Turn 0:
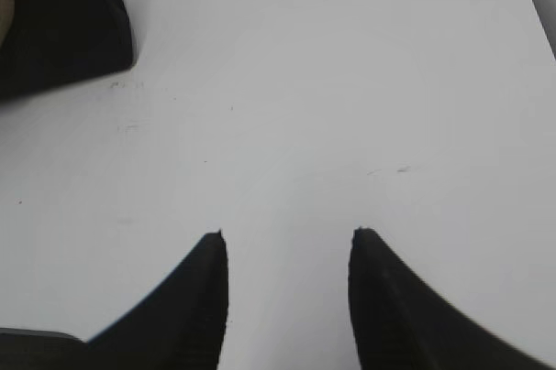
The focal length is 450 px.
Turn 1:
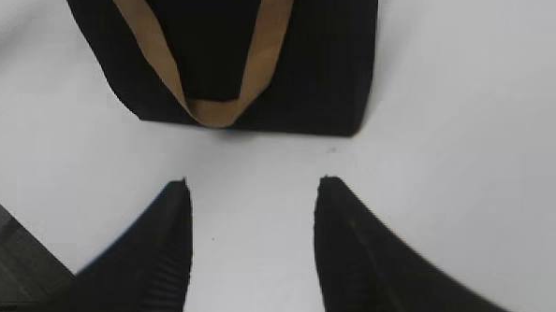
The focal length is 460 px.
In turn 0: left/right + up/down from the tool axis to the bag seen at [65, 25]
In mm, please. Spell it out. left one hundred eighty-eight millimetres, up twenty-eight millimetres
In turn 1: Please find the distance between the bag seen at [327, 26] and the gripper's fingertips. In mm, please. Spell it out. two hundred fifty-four millimetres
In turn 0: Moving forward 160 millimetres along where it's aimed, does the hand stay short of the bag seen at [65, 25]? yes
